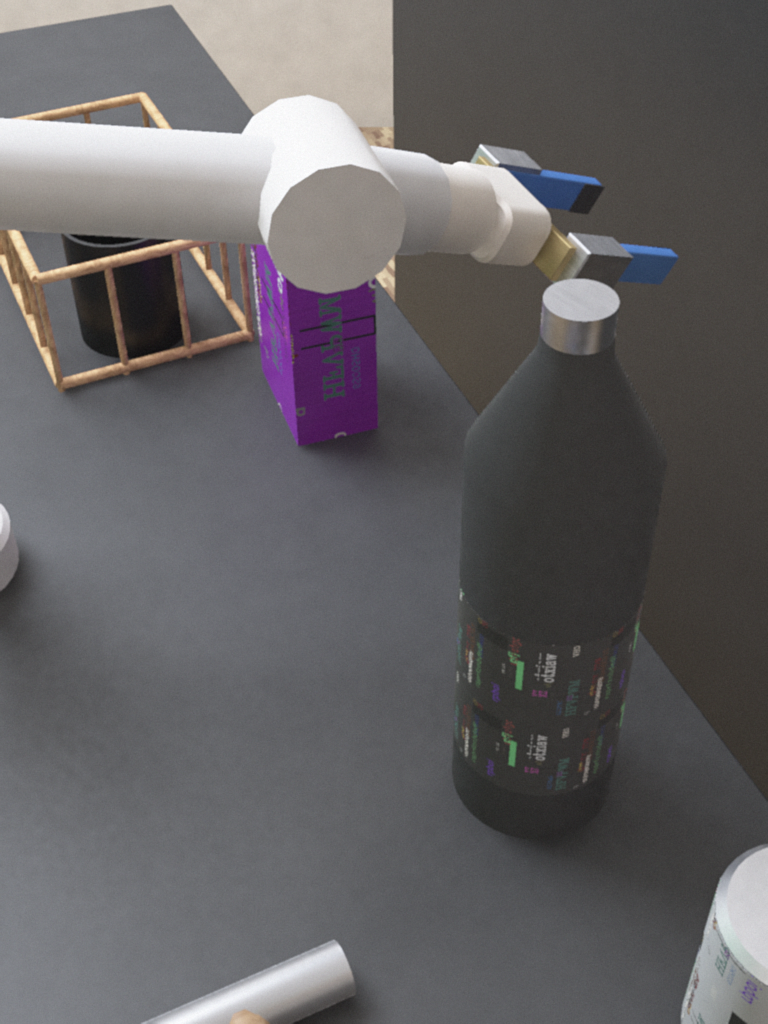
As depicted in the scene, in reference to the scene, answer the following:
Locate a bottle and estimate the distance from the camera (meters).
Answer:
(552, 573), 0.561 meters

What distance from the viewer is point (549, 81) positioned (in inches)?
52.03

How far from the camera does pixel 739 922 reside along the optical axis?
1.772ft

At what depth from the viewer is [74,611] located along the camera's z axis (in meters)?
0.823

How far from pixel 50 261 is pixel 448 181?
54.4 cm

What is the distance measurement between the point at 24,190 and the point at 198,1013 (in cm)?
39.1

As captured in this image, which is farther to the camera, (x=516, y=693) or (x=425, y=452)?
(x=425, y=452)

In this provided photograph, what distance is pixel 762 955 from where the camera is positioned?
1.737 feet

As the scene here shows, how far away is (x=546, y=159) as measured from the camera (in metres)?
1.373

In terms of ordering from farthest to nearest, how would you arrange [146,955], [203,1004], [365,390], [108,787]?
[365,390]
[108,787]
[146,955]
[203,1004]

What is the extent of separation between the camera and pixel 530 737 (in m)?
0.639

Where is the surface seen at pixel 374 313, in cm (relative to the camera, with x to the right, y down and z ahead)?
(-0.6, -13.4, 88.4)

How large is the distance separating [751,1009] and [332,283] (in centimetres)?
37.9

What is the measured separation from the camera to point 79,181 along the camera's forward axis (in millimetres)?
618

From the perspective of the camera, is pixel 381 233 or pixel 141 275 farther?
pixel 141 275

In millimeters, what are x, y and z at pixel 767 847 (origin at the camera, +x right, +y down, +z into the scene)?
(165, 145, 566)

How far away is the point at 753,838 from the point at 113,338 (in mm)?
595

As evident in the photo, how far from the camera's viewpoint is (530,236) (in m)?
0.730
